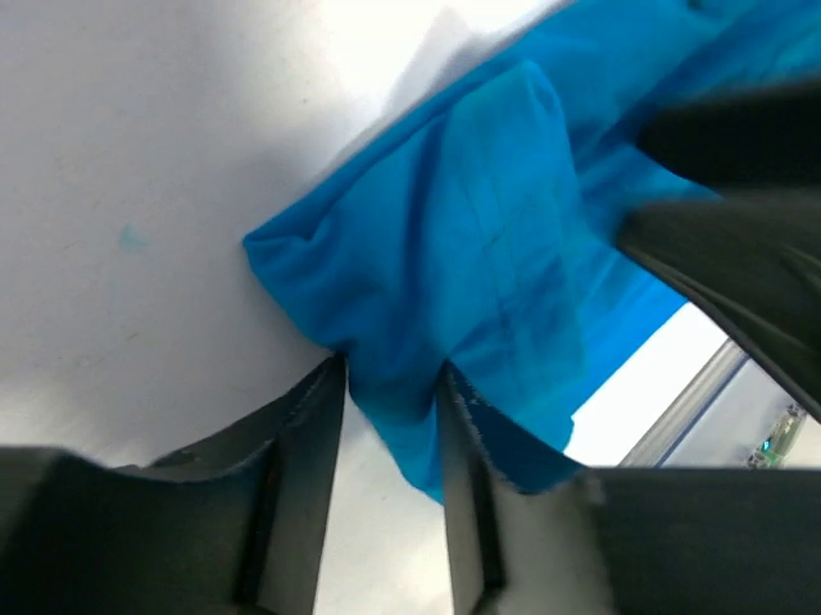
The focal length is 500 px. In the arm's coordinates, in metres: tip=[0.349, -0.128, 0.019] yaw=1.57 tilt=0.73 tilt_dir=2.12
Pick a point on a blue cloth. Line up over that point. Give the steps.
Blue cloth: pixel (454, 244)
Spot straight below the gripper: (388, 370)
Offset right in the image ≈ 0.014 m
Offset up in the image ≈ 0.040 m
Image right, in the arm's axes = (cos(yaw), sin(yaw)) = (cos(1.57), sin(1.57)) = (0.001, 1.000)
Image up, in the arm's axes = (-sin(yaw), cos(yaw)) = (-1.000, 0.001)
Move = offset right * image right + offset up * image up = 0.014 * (0.001, 1.000) + 0.040 * (-1.000, 0.001) = (-0.040, 0.014) m
Target = tip + move = (0.349, -0.128) + (-0.040, 0.014) = (0.309, -0.114) m
Length of the move = sqrt((-0.040)^2 + 0.014^2) = 0.042 m
Lined up already (within 0.02 m)? 0.042 >= 0.02, so no
